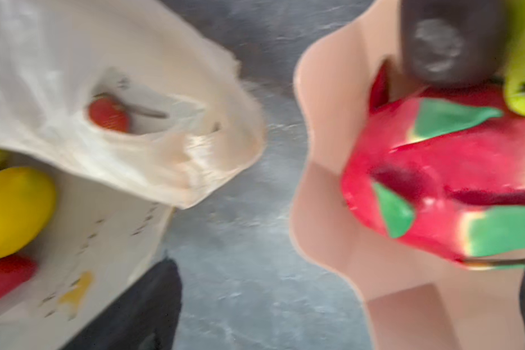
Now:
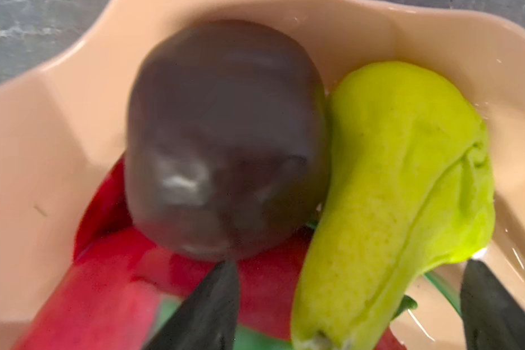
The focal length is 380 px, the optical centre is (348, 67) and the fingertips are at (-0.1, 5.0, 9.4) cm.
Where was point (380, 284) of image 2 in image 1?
out of view
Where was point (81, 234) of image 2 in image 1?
[376, 110]
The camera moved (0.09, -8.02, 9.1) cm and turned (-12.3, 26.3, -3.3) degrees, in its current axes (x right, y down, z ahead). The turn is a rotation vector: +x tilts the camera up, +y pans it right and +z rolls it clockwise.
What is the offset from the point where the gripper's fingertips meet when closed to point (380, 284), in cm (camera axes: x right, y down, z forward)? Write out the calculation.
Same point in image 1: out of view, so can't triangulate
Depth: about 8.3 cm
Right of the camera: about 0.7 cm
Down from the camera: about 4.4 cm
From the fingertips = (right, down, depth) - fingertips = (0.7, 4.4, 8.3) - (-0.1, 5.0, 9.4) = (0.8, -0.6, -1.1) cm
Between the fingers? maybe
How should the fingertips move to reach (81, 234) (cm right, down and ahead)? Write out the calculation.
Same point in image 1: (376, 110)
Lens distortion: small
With the camera's turn undone = (376, 110) rotated by (12.3, -26.3, 3.3) degrees = (193, 23)
Shift in y = 23 - 234 = -211 px
Pixels from centre = 23 - 67 = -44 px
Depth = (focal length * move down - pixels from centre * move ahead) / shift = (380 * (-8.02) - (-44) * 9.1) / (-211) = (-3047.6 - (-400.4)) / (-211) = -2647.2 / (-211) = 12.5 cm
Right of the camera: about -8.8 cm
Down from the camera: about 5.2 cm
From the fingertips = (right, down, depth) - fingertips = (-8.8, 5.2, 12.5) - (-0.1, 5.0, 9.4) = (-8.7, 0.2, 3.1) cm
Between the fingers? no
